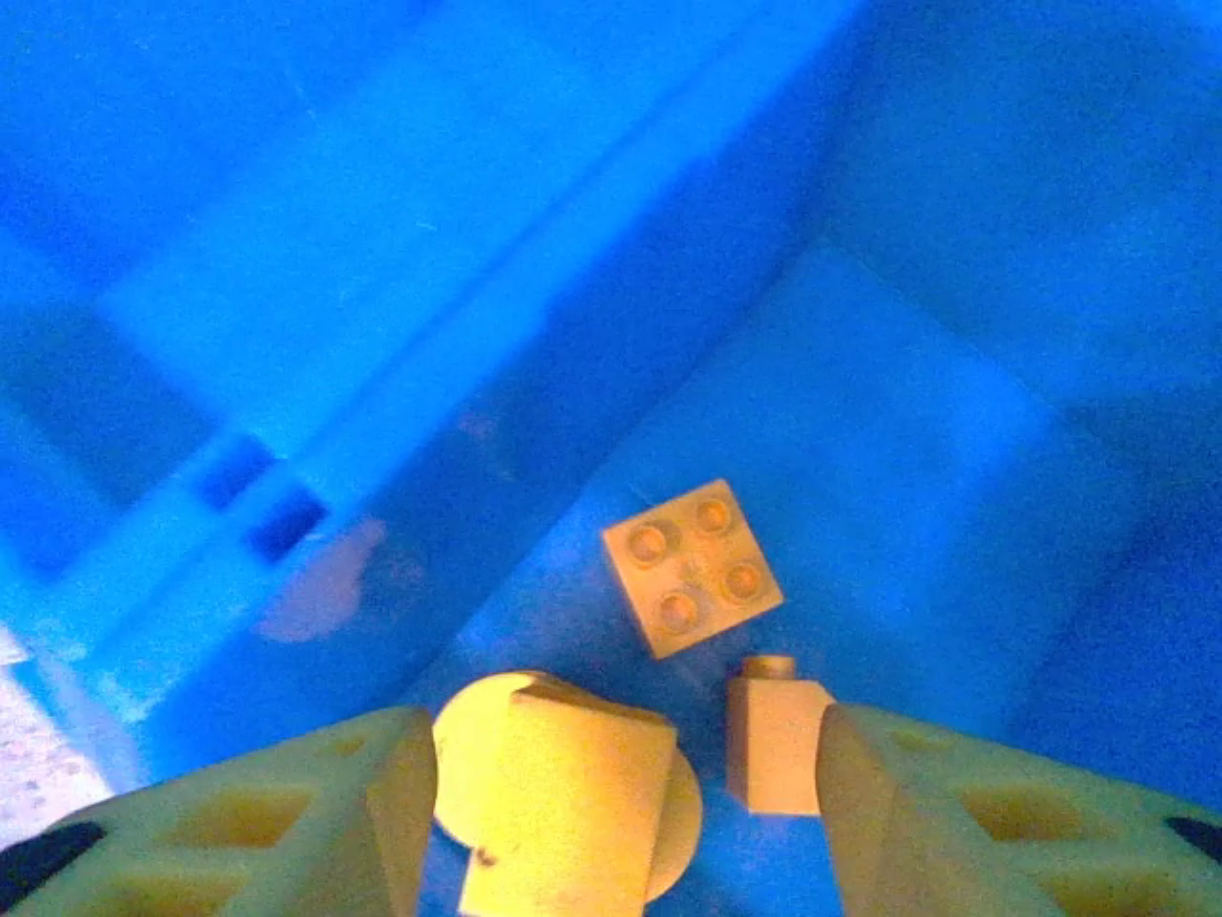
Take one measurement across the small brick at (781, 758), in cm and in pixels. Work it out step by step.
True size ~ 3.3 cm
Edge pixels: (781, 658), (781, 814)
Apparent size = 814 - 658 = 156 px
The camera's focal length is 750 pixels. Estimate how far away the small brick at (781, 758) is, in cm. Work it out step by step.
Distance from the camera = focal length * true size / apparent size = 750 * 3.3 / 156 = 15.9 cm
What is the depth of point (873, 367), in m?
0.224
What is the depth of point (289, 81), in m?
0.228
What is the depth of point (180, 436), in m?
0.219
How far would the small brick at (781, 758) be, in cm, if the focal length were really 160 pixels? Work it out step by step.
Distance from the camera = focal length * true size / apparent size = 160 * 3.3 / 156 = 3.4 cm
